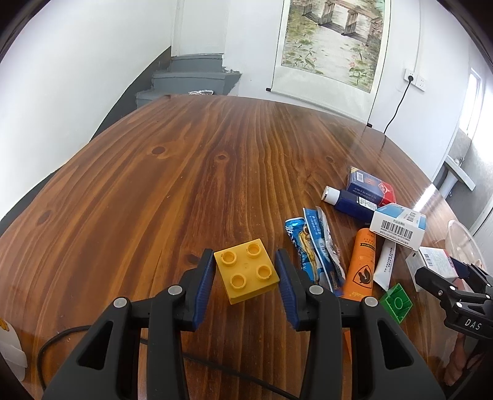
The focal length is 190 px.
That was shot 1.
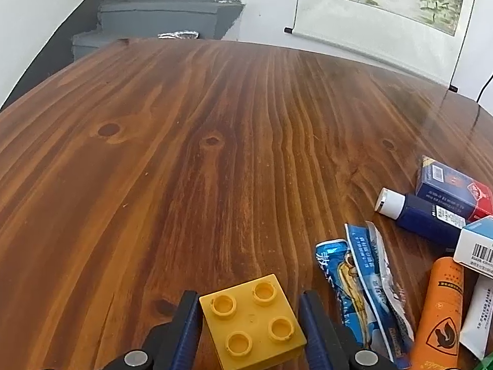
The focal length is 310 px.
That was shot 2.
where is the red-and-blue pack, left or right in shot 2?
right
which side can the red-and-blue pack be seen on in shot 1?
right
